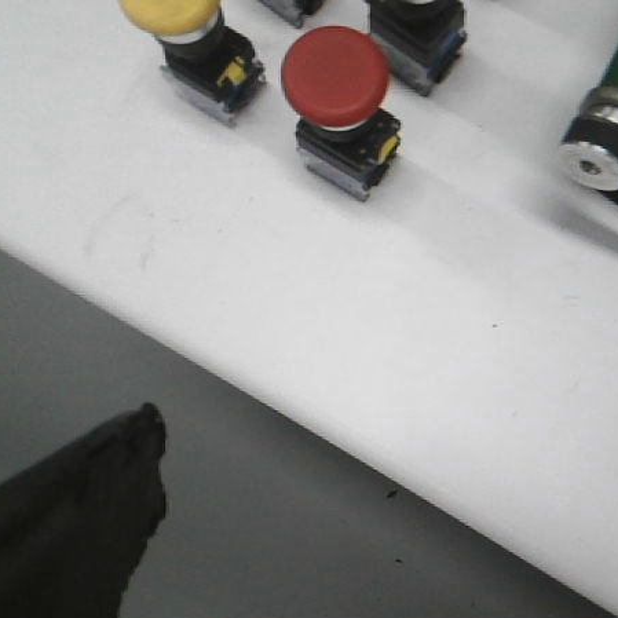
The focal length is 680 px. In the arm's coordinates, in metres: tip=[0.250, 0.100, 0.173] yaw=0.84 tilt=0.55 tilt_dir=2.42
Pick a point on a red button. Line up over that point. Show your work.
Red button: pixel (336, 69)
Spot straight below the gripper: (392, 461)
Gap right in the picture ≈ -0.026 m
Gap up in the picture ≈ 0.135 m
Picture right, in the arm's axes = (cos(yaw), sin(yaw)) = (cos(0.84), sin(0.84)) = (0.667, 0.745)
Picture up, in the arm's axes = (-sin(yaw), cos(yaw)) = (-0.745, 0.667)
Move = gap right · picture right + gap up · picture up = -0.026 · (0.667, 0.745) + 0.135 · (-0.745, 0.667) = (-0.118, 0.071) m
Target = tip + move = (0.250, 0.100) + (-0.118, 0.071) = (0.132, 0.171) m
Length of the move = √((-0.118)² + 0.071²) = 0.138 m
Lined up before moving (within 0.02 m)? 0.138 ≥ 0.02, so no
